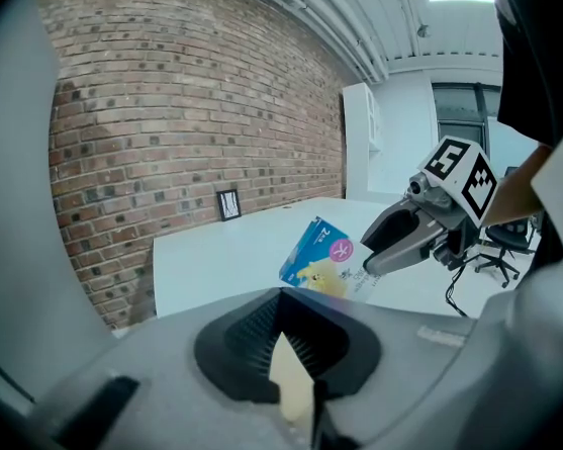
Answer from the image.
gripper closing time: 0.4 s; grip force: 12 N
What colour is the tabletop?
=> The tabletop is white.
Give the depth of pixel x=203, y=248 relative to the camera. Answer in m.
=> Roughly 0.486 meters from the viewpoint.
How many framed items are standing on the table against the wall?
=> One framed item
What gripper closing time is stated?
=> The stated gripper closing time is 0.4 s.
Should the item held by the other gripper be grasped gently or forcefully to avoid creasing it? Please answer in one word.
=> Gently
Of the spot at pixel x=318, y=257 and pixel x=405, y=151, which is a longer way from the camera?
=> The farther one is pixel x=405, y=151.
